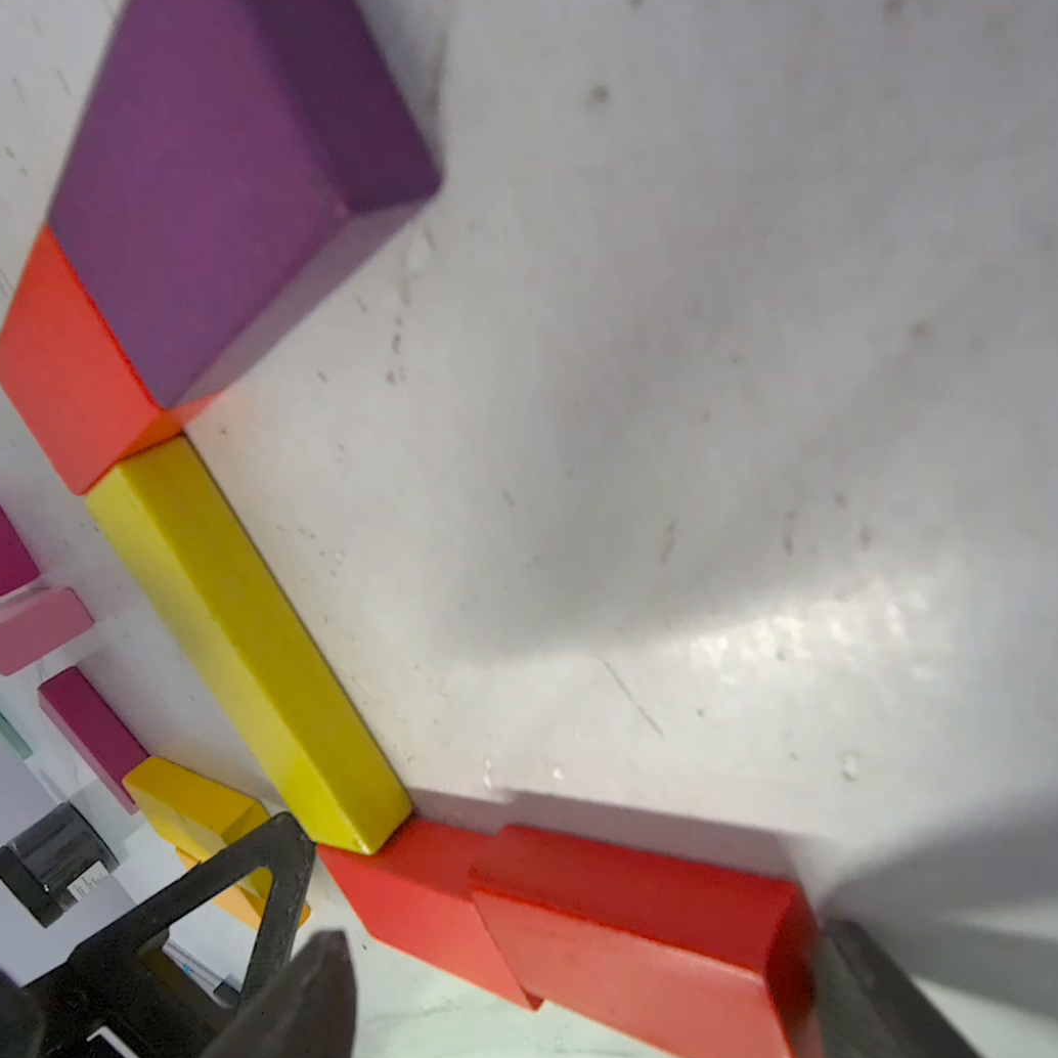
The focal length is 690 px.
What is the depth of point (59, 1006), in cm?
20.0
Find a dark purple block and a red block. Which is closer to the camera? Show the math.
Dark purple block: pixel (252, 162), depth ≈ 6.9 cm
Red block: pixel (667, 946), depth ≈ 9.9 cm
Compare the depths: 6.9 < 9.9
Closer: dark purple block
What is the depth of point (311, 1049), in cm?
8.3
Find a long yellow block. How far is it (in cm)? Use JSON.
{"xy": [170, 524], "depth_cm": 13.0}
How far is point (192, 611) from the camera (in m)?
0.138
